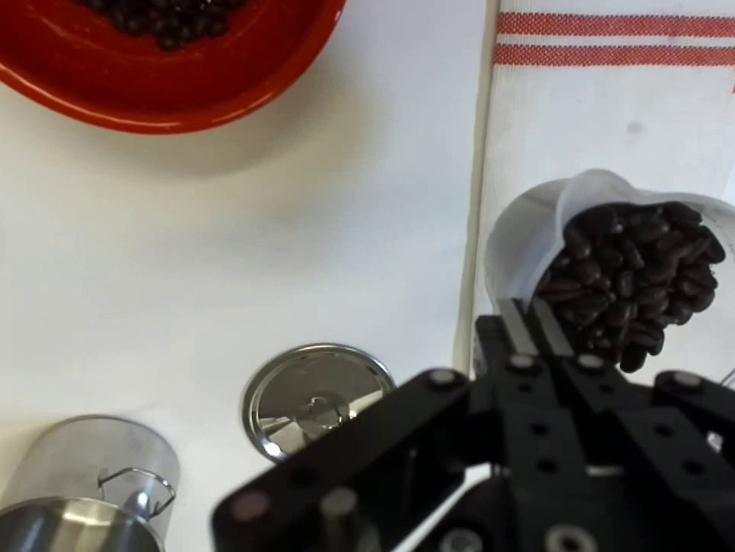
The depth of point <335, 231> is 12 inches.
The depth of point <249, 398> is 14 inches.
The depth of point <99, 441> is 13 inches.
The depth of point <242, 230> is 12 inches.
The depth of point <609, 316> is 7 inches.
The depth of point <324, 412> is 14 inches.
